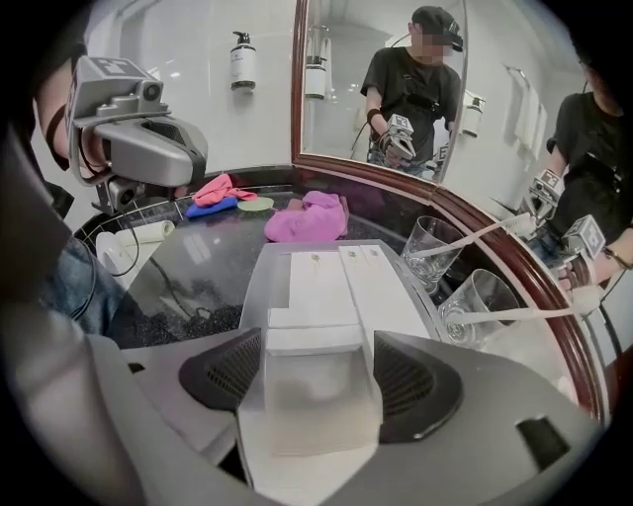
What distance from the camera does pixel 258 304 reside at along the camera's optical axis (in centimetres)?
13.5

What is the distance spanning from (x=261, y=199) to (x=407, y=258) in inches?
17.16

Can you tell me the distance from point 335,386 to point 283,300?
0.296ft

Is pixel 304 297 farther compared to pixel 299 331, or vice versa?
pixel 304 297

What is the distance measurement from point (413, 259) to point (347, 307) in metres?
0.154

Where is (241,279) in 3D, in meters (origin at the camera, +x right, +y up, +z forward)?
(-0.119, -0.036, 0.215)

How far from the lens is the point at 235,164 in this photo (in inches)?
15.44

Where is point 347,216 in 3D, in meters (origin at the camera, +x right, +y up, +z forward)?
(0.068, 0.091, 0.336)

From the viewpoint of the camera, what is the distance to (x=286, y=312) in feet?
0.397

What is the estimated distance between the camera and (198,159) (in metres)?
0.072

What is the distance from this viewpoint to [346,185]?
339mm

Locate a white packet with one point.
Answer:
[318, 396]

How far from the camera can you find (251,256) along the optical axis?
25.4 centimetres

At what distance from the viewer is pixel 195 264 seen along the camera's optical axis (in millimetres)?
232

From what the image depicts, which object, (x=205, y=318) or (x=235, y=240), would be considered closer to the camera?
(x=205, y=318)

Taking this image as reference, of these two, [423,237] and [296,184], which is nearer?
[423,237]

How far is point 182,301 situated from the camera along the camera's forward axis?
17.4 centimetres

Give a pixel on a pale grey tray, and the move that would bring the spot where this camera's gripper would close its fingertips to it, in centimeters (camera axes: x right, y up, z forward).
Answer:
(259, 288), offset (-5.5, 1.9, 4.3)

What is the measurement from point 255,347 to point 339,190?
0.371 metres
